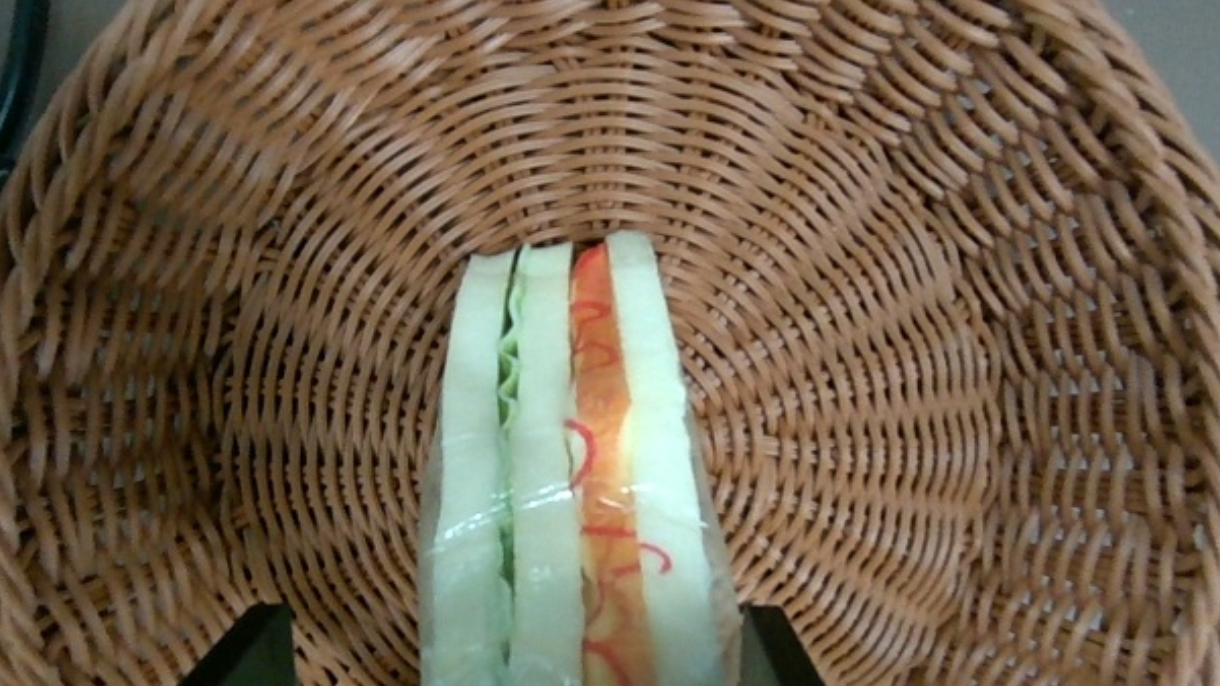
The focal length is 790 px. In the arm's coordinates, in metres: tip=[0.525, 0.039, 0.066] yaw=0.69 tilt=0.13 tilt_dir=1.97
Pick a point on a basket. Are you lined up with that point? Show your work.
Basket: pixel (922, 189)
Spot straight below the gripper: (523, 619)
Error right in the picture ≈ 0.108 m
Error up in the picture ≈ 0.098 m
Picture right, in the arm's axes = (cos(yaw), sin(yaw)) = (cos(0.69), sin(0.69)) = (0.771, 0.637)
Picture up, in the arm's axes = (-sin(yaw), cos(yaw)) = (-0.637, 0.771)
Move = error right * picture right + error up * picture up = 0.108 * (0.771, 0.637) + 0.098 * (-0.637, 0.771) = (0.021, 0.144) m
Target = tip + move = (0.525, 0.039) + (0.021, 0.144) = (0.546, 0.183) m
Distance to move = sqrt(0.021^2 + 0.144^2) = 0.146 m
Lined up (within 0.02 m)? 0.146 >= 0.02, so no
